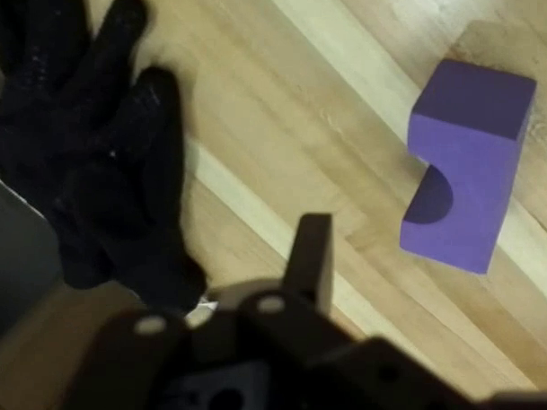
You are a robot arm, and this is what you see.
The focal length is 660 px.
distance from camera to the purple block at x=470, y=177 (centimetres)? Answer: 22.7 centimeters
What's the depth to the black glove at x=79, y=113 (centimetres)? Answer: 34.8 centimeters
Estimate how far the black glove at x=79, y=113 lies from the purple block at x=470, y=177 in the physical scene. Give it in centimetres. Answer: 20.7 centimeters
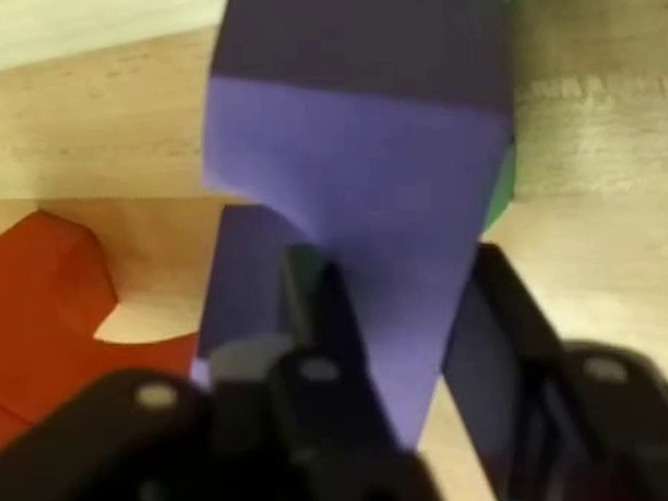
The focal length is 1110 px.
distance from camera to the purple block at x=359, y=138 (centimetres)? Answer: 14.9 centimeters
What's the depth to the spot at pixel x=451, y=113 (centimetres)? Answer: 14.6 centimeters
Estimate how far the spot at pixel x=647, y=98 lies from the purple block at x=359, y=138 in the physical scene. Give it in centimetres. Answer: 8.7 centimeters
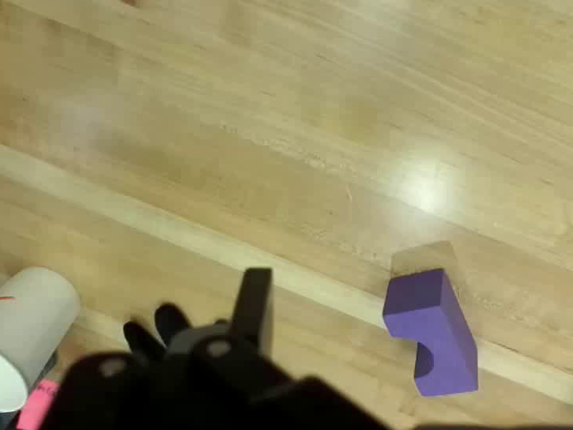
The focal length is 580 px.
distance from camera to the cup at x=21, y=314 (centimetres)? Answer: 45.0 centimeters
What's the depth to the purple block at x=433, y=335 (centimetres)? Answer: 35.0 centimeters
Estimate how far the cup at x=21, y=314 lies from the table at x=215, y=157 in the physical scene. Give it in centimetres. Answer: 20.4 centimeters
